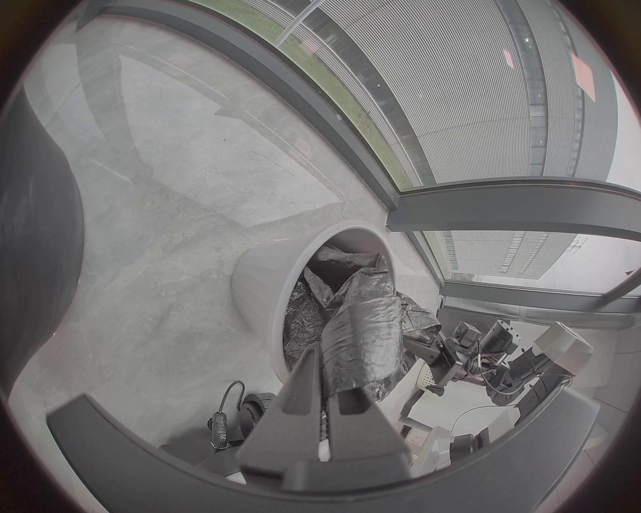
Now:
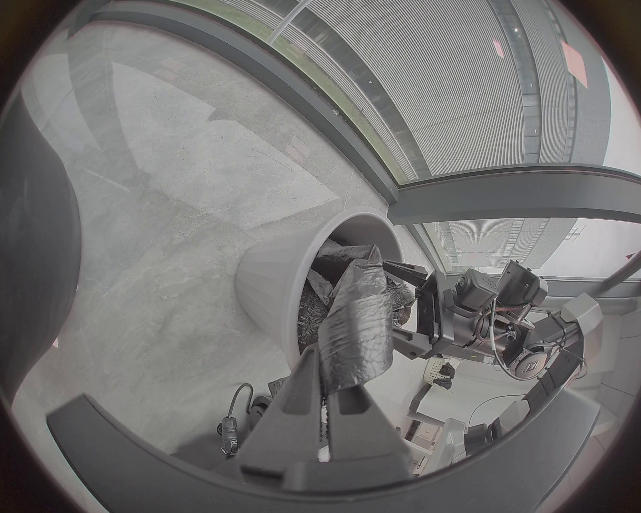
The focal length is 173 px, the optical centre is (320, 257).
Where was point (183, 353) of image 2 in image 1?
[178, 348]
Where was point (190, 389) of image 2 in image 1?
[183, 383]
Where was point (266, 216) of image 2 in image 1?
[264, 219]
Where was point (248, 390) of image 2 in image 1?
[240, 387]
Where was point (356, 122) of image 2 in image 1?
[360, 127]
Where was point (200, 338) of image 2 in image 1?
[195, 335]
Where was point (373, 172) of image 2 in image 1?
[374, 178]
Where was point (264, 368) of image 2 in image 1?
[257, 367]
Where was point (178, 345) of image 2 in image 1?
[173, 340]
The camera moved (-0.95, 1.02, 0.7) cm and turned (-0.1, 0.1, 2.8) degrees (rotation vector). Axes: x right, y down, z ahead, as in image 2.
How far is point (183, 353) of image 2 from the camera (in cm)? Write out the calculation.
Match in image 1: (178, 348)
Lens distortion: too large to triangulate
Estimated depth ≈ 23.8 cm
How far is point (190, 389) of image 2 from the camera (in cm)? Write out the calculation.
Match in image 1: (183, 383)
Lens distortion: too large to triangulate
Estimated depth ≈ 23.6 cm
